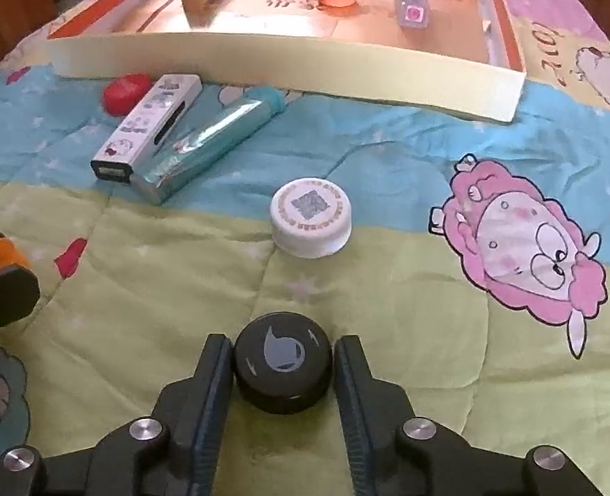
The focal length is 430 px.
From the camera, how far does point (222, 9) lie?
288 mm

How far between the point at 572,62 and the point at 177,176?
0.282 m

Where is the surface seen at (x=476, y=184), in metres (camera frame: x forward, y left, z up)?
(0.174, -0.075, 0.027)

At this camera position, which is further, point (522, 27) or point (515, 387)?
point (522, 27)

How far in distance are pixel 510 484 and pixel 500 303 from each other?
8.3cm

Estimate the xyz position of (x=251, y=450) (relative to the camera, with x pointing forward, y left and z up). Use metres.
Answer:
(0.115, 0.015, -0.059)

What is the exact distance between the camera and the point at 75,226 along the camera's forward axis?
0.170 m

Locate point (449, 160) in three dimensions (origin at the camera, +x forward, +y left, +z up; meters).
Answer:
(0.184, -0.065, 0.039)

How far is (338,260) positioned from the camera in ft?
0.503

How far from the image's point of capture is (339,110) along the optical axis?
0.204 meters

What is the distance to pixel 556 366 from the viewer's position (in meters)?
0.125

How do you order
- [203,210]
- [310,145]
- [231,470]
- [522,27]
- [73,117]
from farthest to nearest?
[522,27] > [73,117] > [310,145] > [203,210] > [231,470]

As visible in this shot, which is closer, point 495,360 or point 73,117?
point 495,360

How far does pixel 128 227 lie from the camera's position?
0.550ft

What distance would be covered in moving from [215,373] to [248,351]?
0.018m

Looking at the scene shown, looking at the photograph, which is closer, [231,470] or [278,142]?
[231,470]

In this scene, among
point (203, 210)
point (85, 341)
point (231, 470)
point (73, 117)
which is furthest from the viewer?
point (73, 117)

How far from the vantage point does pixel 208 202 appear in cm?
17.3

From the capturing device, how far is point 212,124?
0.622 ft

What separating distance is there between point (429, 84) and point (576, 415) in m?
0.160

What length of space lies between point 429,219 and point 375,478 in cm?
11.2

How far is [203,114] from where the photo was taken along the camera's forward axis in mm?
211

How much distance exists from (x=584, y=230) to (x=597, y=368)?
0.064m
